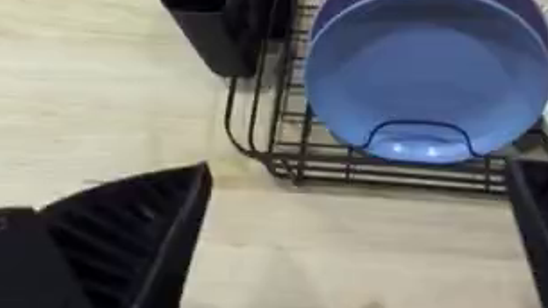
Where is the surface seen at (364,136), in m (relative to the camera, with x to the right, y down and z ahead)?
(0.071, -0.013, 0.510)

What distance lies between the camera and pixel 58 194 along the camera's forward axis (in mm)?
562

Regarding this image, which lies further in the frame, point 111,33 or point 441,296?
point 111,33

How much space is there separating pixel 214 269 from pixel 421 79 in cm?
21.5

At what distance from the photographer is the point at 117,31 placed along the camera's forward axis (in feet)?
2.034

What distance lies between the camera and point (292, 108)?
56.5 cm

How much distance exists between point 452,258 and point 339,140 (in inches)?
5.21

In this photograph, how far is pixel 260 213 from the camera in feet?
1.740

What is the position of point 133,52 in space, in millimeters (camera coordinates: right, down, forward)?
(-126, -93, 607)

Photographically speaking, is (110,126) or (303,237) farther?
(110,126)

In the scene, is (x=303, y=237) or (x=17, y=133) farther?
(x=17, y=133)

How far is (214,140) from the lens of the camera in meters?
0.562

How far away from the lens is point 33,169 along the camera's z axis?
22.60 inches

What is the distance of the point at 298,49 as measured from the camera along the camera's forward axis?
586mm

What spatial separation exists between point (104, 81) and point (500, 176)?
1.154 feet

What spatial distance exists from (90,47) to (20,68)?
0.209 ft

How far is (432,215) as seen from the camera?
0.511 meters
